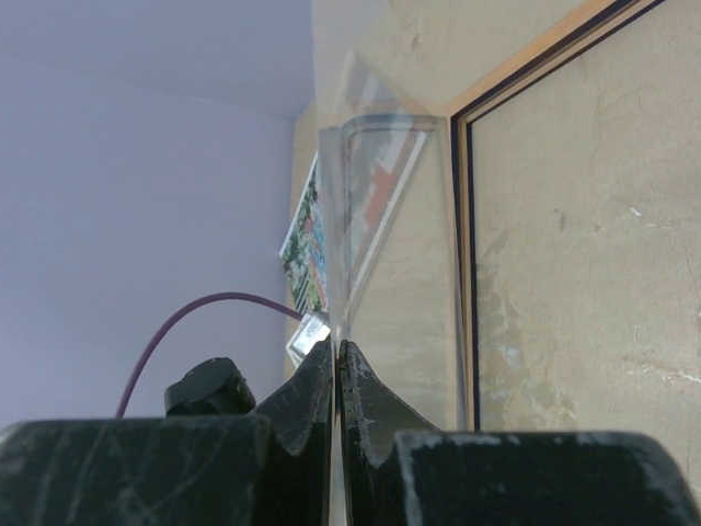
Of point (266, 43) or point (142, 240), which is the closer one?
point (266, 43)

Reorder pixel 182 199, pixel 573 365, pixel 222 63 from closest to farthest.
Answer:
pixel 573 365 → pixel 222 63 → pixel 182 199

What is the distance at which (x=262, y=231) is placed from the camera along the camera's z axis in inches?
35.88

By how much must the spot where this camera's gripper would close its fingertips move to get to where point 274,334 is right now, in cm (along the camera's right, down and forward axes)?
(-13.9, 10.6, 73.5)

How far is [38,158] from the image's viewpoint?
0.765m

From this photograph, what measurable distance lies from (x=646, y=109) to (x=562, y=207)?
0.259 feet

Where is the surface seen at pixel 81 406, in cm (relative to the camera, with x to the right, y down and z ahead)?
(-42.2, 22.4, 73.0)

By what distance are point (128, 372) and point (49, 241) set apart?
24.5 centimetres

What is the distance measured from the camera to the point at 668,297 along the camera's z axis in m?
0.264

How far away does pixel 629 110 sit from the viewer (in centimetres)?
29.9

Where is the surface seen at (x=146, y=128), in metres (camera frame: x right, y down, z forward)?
(-0.368, -0.241, 0.848)

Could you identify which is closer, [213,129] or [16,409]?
[16,409]

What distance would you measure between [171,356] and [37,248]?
0.272 meters

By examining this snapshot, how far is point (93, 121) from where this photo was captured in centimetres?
81.2

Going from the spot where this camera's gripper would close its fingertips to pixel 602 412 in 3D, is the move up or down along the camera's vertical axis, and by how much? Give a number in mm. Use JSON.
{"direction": "down", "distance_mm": 64}

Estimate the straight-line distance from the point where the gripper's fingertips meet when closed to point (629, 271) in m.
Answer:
0.223

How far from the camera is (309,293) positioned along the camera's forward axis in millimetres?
774

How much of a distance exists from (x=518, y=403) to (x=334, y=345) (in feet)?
0.879

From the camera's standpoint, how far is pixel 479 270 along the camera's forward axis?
1.347ft

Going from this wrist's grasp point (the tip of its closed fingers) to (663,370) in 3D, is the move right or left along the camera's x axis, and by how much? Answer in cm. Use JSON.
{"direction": "right", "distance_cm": 17.7}

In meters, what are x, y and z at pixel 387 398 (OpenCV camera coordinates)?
(0.007, 0.027, 0.094)

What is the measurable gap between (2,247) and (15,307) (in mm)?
96

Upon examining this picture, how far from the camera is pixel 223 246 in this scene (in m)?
0.873

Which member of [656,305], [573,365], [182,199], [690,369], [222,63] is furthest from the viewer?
[182,199]

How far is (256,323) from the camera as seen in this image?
87.4cm

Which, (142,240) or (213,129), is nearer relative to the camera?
(142,240)

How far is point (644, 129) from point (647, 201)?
0.044 metres
